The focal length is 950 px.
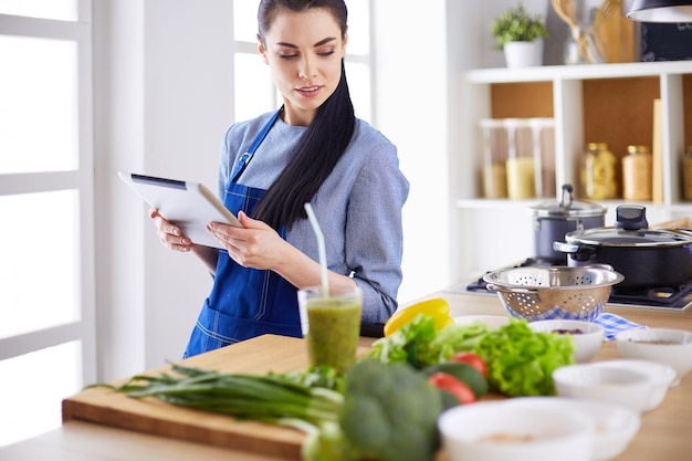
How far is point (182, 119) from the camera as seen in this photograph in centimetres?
298

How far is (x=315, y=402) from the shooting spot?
1.26 meters

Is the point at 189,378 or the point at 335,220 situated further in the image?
the point at 335,220

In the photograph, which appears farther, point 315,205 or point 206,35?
point 206,35

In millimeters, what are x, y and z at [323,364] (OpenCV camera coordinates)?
(-35, 209, 1477)

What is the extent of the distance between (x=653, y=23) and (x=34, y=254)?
2895 mm

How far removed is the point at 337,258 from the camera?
216 centimetres

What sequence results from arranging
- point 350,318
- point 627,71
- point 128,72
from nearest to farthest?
1. point 350,318
2. point 128,72
3. point 627,71

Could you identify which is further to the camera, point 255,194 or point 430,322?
point 255,194

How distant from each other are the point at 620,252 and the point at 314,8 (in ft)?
3.17

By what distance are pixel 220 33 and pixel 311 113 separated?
100 centimetres

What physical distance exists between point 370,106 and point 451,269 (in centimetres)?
89

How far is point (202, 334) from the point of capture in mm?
2236

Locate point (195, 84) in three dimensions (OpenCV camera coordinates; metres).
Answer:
(-0.48, -0.47, 3.03)

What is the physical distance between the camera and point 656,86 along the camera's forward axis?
4383mm

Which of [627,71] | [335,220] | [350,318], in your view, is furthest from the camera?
[627,71]

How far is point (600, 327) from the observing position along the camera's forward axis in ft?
5.45

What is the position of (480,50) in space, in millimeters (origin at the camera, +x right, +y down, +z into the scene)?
(675, -905, 4750)

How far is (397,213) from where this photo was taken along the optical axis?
214 centimetres

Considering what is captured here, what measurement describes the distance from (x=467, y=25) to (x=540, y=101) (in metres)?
0.52

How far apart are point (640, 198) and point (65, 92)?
2.59 m

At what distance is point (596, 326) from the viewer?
65.5 inches

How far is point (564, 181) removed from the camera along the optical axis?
434 cm
